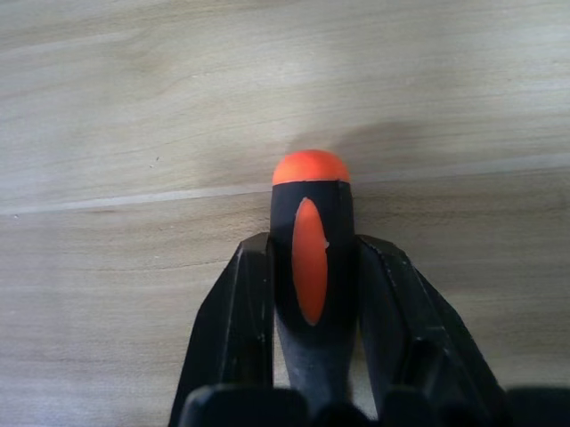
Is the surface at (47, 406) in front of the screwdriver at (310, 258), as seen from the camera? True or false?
false
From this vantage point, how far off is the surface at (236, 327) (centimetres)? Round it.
about 7cm
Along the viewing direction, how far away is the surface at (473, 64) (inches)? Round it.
about 4in
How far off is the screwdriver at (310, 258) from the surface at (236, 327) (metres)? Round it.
about 0.03m
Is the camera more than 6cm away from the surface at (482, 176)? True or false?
true
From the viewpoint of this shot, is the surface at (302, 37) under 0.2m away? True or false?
true
